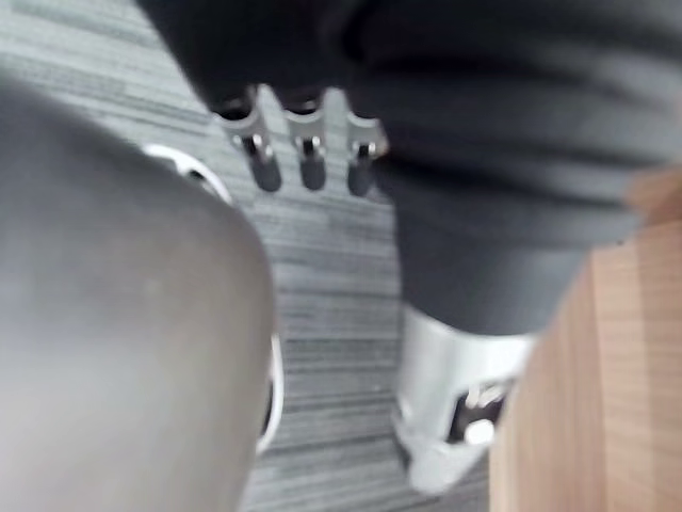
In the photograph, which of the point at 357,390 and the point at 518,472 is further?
the point at 518,472

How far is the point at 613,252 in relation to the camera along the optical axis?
842 millimetres

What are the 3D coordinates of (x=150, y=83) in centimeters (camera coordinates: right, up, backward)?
(-35.0, 31.4, -56.9)

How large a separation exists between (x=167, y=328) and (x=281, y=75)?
0.067 m

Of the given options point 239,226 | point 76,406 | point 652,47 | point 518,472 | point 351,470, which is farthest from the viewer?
point 518,472

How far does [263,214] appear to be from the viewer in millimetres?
626

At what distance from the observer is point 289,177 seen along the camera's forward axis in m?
0.663

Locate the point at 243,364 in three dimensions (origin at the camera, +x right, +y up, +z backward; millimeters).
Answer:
(-35, -33, -105)

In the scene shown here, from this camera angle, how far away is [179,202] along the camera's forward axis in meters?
0.096

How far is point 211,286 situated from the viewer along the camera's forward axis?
9.7cm

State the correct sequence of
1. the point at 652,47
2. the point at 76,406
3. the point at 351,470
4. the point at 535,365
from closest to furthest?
the point at 652,47, the point at 76,406, the point at 351,470, the point at 535,365

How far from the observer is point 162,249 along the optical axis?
0.087m

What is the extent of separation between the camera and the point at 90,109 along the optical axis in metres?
0.522

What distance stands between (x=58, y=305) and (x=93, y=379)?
18 mm

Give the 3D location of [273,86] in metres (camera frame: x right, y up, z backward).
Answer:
(-0.015, 0.034, -0.063)

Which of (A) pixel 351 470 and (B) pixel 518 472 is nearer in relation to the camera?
(A) pixel 351 470

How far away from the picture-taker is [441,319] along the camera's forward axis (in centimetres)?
7.3

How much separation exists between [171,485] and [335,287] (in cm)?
58.3

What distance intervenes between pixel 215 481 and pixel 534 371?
869 mm

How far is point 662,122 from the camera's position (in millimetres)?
39

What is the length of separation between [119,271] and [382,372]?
2.172 feet

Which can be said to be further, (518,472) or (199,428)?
(518,472)
